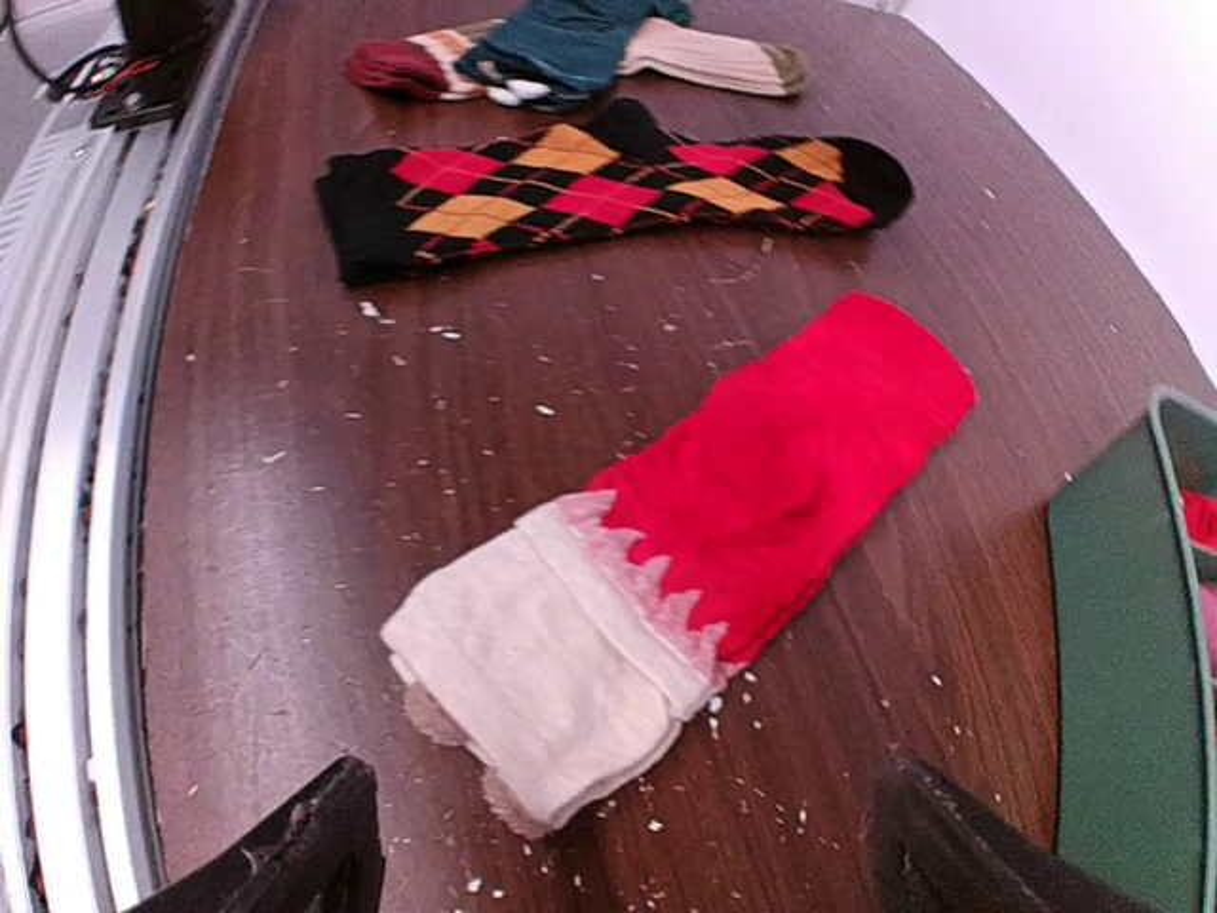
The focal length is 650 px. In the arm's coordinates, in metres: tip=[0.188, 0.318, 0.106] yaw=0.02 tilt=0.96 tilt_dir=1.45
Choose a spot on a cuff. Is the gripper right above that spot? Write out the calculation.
Cuff: pixel (542, 657)
Going straight down, the gripper lands at: (575, 798)
Error right in the image ≈ -0.008 m
Error up in the image ≈ 0.040 m
Image right, in the arm's axes = (cos(yaw), sin(yaw)) = (cos(0.02), sin(0.02)) = (1.000, 0.020)
Image up, in the arm's axes = (-sin(yaw), cos(yaw)) = (-0.020, 1.000)
Move = error right × image right + error up × image up = -0.008 × (1.000, 0.020) + 0.040 × (-0.020, 1.000) = (-0.009, 0.040) m
New position = tip + move = (0.188, 0.318) + (-0.009, 0.040) = (0.179, 0.358) m
Length of the move = √((-0.009)² + 0.040²) = 0.041 m
Lined up (within 0.02 m)? 0.041 ≥ 0.02, so no
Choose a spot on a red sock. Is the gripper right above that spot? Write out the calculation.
Red sock: pixel (799, 466)
Going straight down, the gripper lands at: (575, 798)
Error right in the image ≈ 0.082 m
Error up in the image ≈ 0.112 m
Image right, in the arm's axes = (cos(yaw), sin(yaw)) = (cos(0.02), sin(0.02)) = (1.000, 0.020)
Image up, in the arm's axes = (-sin(yaw), cos(yaw)) = (-0.020, 1.000)
Move = error right × image right + error up × image up = 0.082 × (1.000, 0.020) + 0.112 × (-0.020, 1.000) = (0.080, 0.114) m
New position = tip + move = (0.188, 0.318) + (0.080, 0.114) = (0.268, 0.432) m
Length of the move = √(0.080² + 0.114²) = 0.139 m
Lined up (within 0.02 m)? 0.139 ≥ 0.02, so no
